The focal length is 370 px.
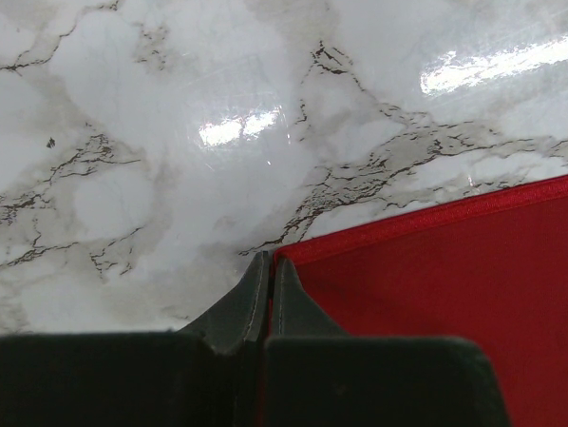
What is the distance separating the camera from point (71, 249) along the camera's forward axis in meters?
0.156

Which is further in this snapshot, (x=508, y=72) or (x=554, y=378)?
(x=554, y=378)

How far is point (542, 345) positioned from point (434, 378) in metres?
0.167

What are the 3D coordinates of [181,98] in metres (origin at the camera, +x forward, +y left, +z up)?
(0.134, 0.036, 0.041)

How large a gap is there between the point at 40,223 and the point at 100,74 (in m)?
0.066

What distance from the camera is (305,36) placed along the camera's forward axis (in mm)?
126

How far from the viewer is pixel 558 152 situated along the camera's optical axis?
13.2cm

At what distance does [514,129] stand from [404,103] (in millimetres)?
41

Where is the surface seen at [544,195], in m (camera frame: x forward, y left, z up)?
(0.137, -0.099, 0.007)

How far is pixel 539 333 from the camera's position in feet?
0.506

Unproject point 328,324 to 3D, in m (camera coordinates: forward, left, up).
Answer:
(0.079, -0.010, -0.024)

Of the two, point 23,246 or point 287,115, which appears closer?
point 287,115

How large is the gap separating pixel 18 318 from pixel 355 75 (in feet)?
0.582

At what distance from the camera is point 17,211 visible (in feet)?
0.499

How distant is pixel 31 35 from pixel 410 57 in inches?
5.15

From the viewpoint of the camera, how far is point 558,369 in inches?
6.28

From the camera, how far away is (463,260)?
14.6 centimetres

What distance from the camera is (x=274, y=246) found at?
150mm

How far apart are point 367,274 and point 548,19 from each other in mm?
108

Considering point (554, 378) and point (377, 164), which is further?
point (554, 378)

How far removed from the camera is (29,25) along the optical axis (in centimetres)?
13.0
